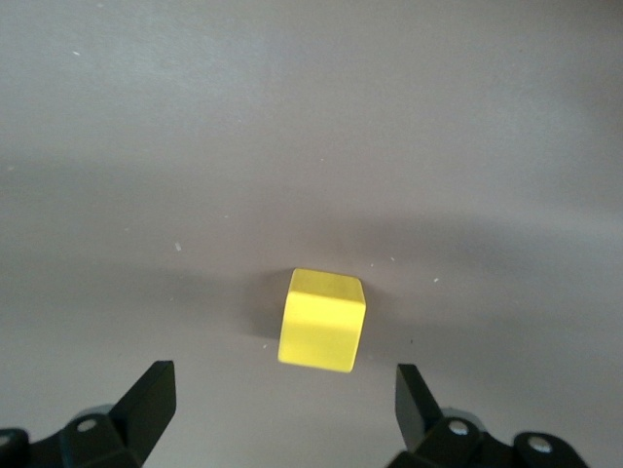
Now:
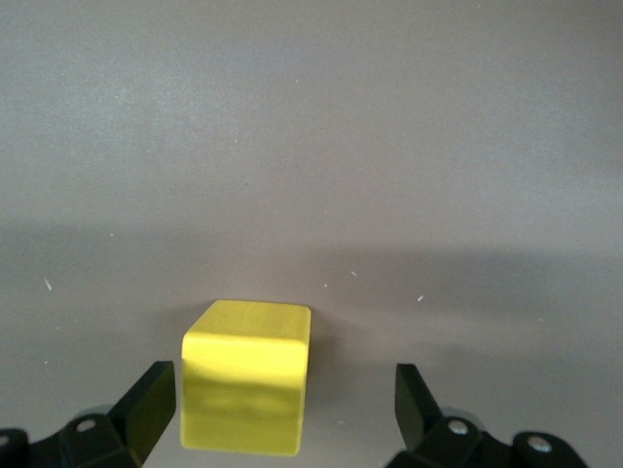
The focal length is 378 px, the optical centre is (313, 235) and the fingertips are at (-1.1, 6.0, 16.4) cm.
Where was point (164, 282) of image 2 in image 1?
[260, 252]
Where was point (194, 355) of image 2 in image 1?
[293, 306]
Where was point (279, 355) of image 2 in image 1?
[348, 311]
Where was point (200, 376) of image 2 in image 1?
[295, 320]
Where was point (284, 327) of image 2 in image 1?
[348, 292]
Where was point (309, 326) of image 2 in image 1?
[362, 292]
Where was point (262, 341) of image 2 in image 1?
[337, 301]
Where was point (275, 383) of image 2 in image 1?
[343, 328]
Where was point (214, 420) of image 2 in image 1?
[300, 347]
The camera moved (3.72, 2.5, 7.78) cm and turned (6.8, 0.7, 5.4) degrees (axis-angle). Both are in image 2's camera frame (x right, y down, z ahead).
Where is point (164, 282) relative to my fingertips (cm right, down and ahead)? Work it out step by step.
Same point in image 1: (260, 252)
Lens distortion: small
With the camera's turn undone = (260, 252) rotated by (-6.8, -0.7, -5.4) degrees = (259, 303)
Shift in x = 259 - 164 = 95 px
Pixels from centre = 259 - 313 = -54 px
Depth = (focal length · move right - pixels from centre · move ahead) / shift = (378 · 3.72 - (-54) · 7.78) / 95 = (1406.16 - (-420.12)) / 95 = 1826.28 / 95 = 19.2 cm
Right of the camera = (x - centre x) · depth / focal length = (164 - 313) · 19.2 / 378 = -7.6 cm
Down from the camera = (y - centre y) · depth / focal length = (282 - 235) · 19.2 / 378 = 2.4 cm
From the fingertips = (right, down, depth) - fingertips = (-7.6, 2.4, 19.2) - (-1.1, 6.0, 16.4) = (-6.5, -3.6, 2.8) cm
Is that point where the fingertips would close? no
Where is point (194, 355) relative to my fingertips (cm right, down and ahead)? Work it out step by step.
Same point in image 1: (293, 306)
Lens distortion: small
With the camera's turn undone = (293, 306) rotated by (-6.8, -0.7, -5.4) degrees = (297, 356)
Shift in x = 297 - 194 = 103 px
Pixels from centre = 297 - 313 = -16 px
Depth = (focal length · move right - pixels from centre · move ahead) / shift = (378 · 3.72 - (-16) · 7.78) / 103 = (1406.16 - (-124.48)) / 103 = 1530.64 / 103 = 14.9 cm
Right of the camera = (x - centre x) · depth / focal length = (194 - 313) · 14.9 / 378 = -4.7 cm
Down from the camera = (y - centre y) · depth / focal length = (355 - 235) · 14.9 / 378 = 4.7 cm
From the fingertips = (right, down, depth) - fingertips = (-4.7, 4.7, 14.9) - (-1.1, 6.0, 16.4) = (-3.6, -1.3, -1.5) cm
Is that point where the fingertips would close? maybe
